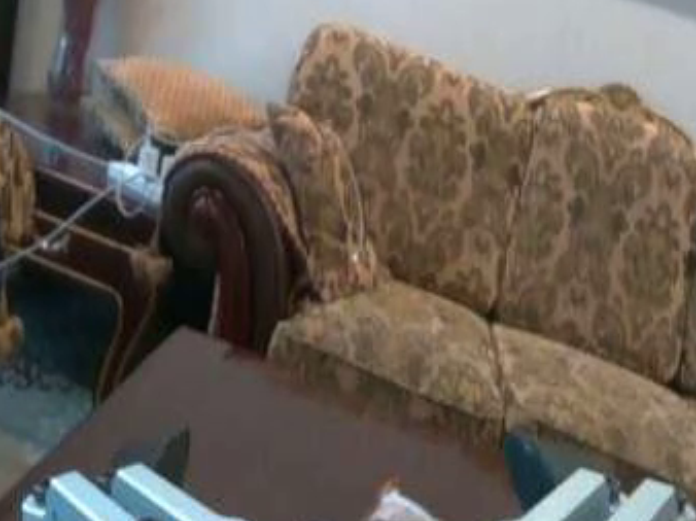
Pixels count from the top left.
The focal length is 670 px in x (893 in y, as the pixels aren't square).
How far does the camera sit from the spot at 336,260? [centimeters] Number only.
167

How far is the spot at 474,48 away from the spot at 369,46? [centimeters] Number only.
43

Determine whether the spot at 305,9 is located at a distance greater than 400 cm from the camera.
nope

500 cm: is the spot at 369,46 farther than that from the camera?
nope

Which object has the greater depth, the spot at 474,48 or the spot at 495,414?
spot at 474,48

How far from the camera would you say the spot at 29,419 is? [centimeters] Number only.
167

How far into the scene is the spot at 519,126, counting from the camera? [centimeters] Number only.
205

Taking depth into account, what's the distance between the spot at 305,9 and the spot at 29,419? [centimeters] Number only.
134

